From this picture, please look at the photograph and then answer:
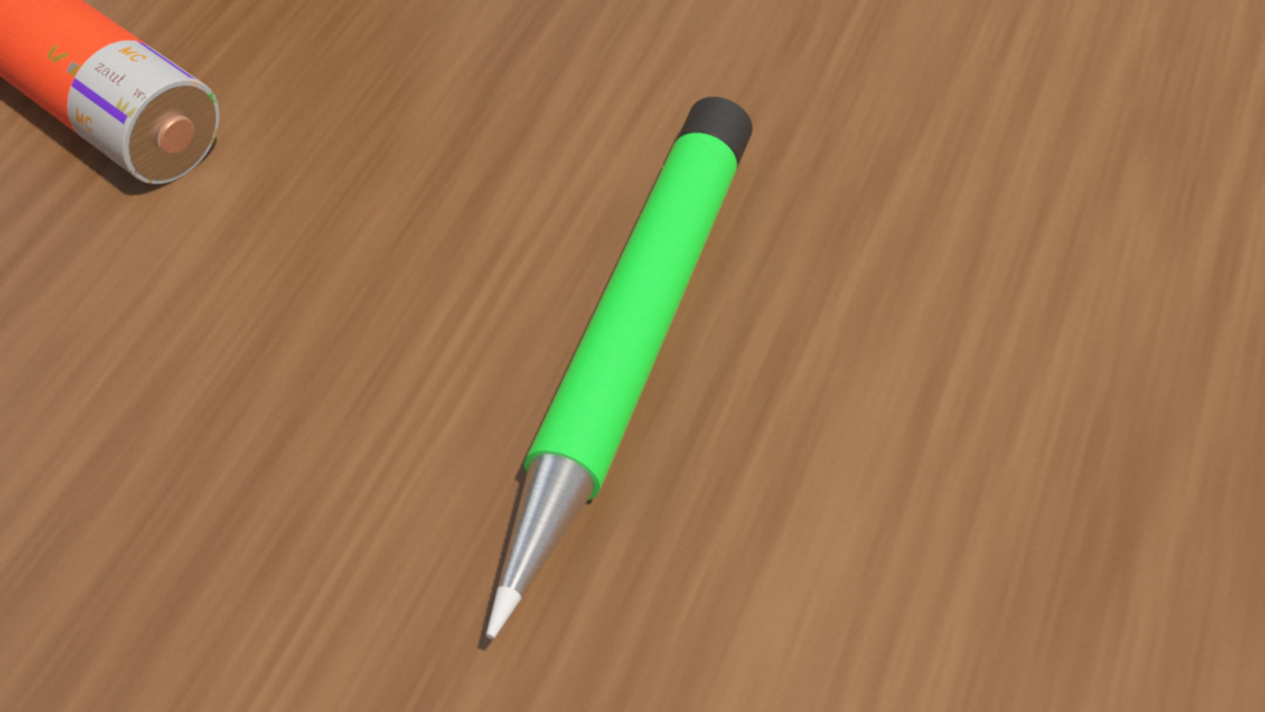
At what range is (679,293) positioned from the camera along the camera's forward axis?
25.0cm

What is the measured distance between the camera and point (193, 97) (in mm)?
268

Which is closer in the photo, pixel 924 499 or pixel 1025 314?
pixel 924 499

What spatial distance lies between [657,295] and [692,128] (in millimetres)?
40

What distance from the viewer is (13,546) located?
0.744ft

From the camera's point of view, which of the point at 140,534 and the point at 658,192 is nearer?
the point at 140,534

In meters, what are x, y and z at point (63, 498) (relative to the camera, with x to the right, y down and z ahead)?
(-0.089, 0.022, 0.232)

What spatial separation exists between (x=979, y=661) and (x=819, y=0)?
6.02 inches

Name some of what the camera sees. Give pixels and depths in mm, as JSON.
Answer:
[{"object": "battery", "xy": [107, 87], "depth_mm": 263}]

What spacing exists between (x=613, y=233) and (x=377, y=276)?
0.141ft

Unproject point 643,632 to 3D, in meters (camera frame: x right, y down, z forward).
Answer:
(0.002, 0.041, 0.219)

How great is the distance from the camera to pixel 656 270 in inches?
9.73

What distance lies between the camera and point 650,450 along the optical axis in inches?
9.41

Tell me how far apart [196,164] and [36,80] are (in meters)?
0.032

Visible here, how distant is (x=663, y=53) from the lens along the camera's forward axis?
0.985 ft

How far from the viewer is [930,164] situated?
0.281 metres

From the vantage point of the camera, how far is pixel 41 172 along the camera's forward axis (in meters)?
0.278

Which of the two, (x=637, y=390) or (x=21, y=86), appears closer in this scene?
(x=637, y=390)
